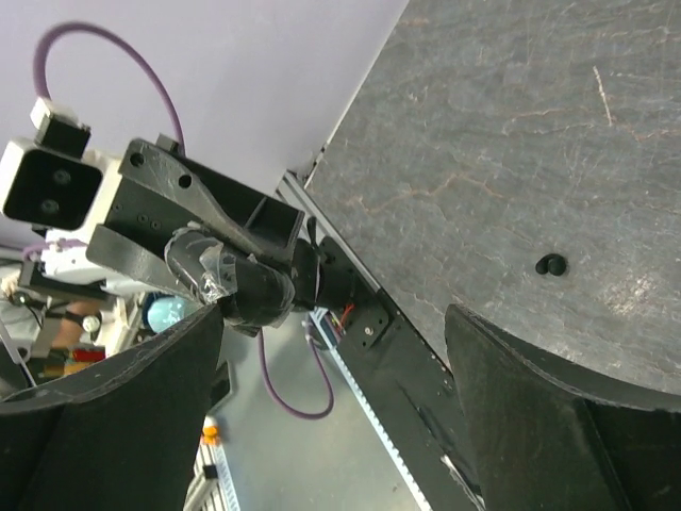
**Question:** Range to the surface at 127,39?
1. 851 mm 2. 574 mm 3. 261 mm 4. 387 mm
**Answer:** 2

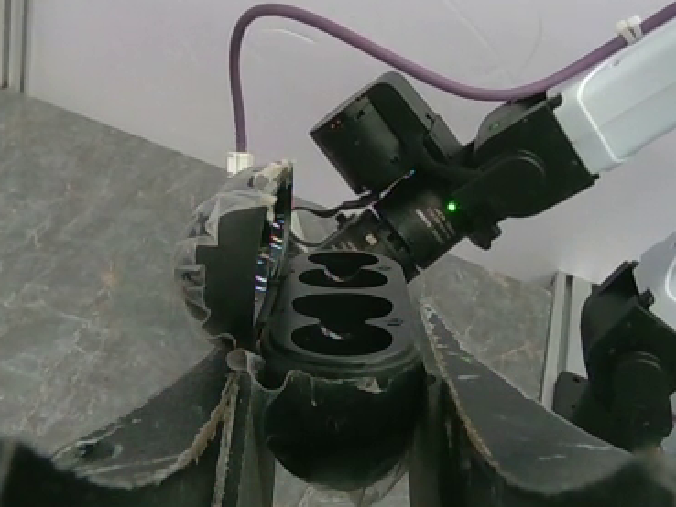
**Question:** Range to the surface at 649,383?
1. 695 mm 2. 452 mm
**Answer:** 2

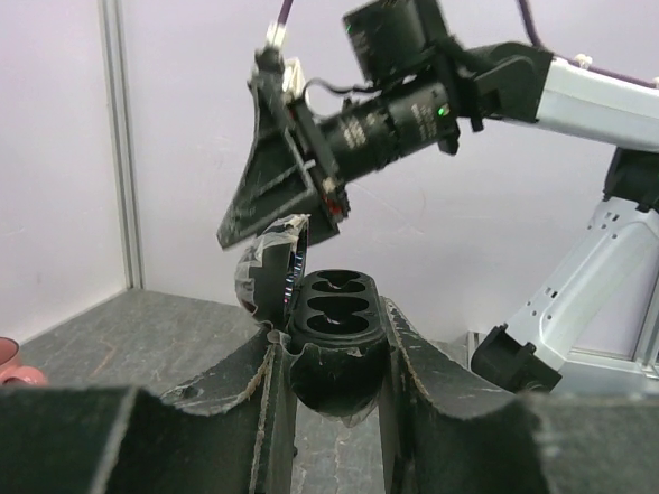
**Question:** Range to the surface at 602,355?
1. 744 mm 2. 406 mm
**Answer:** 1

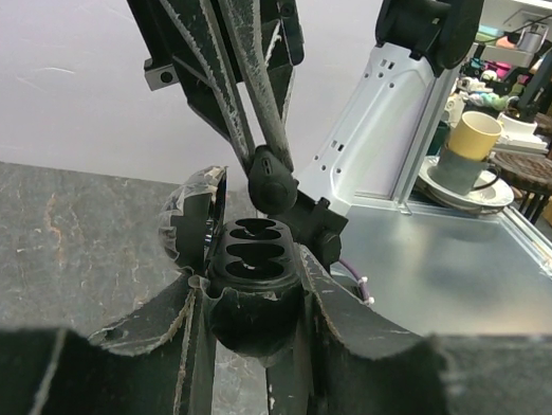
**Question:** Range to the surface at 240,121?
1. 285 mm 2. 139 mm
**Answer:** 2

